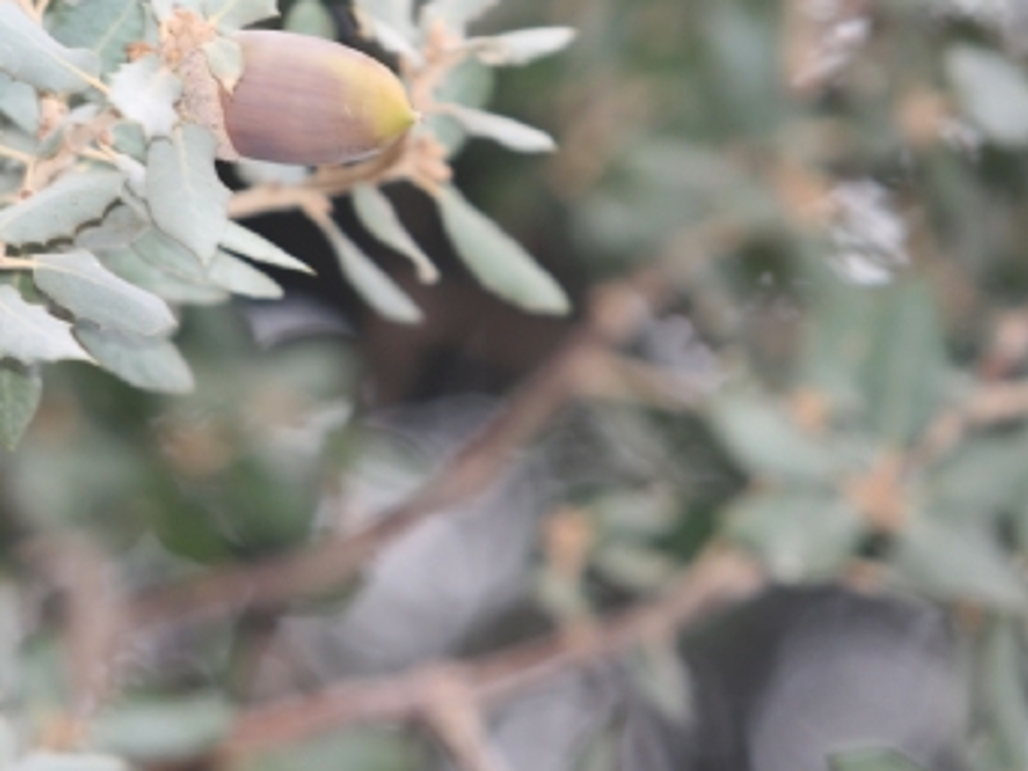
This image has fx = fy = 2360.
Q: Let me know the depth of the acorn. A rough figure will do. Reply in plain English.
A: Measured from the camera, the acorn is 280 millimeters away.
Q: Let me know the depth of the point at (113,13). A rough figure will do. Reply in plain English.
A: Measured from the camera, the point at (113,13) is 295 millimeters away.
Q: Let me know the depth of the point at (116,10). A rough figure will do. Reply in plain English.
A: Measured from the camera, the point at (116,10) is 295 millimeters away.
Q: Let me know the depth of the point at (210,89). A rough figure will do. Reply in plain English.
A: Measured from the camera, the point at (210,89) is 285 millimeters away.
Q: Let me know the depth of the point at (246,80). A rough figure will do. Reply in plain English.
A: Measured from the camera, the point at (246,80) is 283 millimeters away.
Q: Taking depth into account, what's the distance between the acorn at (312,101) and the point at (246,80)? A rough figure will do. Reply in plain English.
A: The point at (246,80) lies at a distance from the acorn at (312,101) of about 9 millimeters.
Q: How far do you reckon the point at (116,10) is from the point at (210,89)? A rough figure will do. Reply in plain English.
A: The distance separating the point at (116,10) and the point at (210,89) is roughly 19 millimeters.
